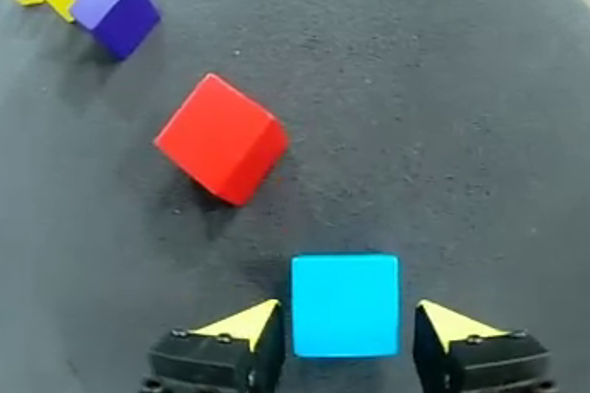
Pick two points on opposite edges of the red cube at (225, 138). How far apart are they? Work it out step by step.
Actual span: about 3.1 cm
Edge pixels: (194, 180), (253, 101)
Span in the image = sqrt((253 - 194)^2 + (180 - 101)^2) = 99 px
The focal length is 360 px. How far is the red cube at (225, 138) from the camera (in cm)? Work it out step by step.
Depth = focal length * actual span / span in the image = 360 * 3.1 / 99 = 11.3 cm
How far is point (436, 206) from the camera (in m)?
0.13
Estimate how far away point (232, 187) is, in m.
0.11
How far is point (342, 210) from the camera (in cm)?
13.2
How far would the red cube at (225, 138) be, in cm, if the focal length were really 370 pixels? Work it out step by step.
Depth = focal length * actual span / span in the image = 370 * 3.1 / 99 = 11.6 cm
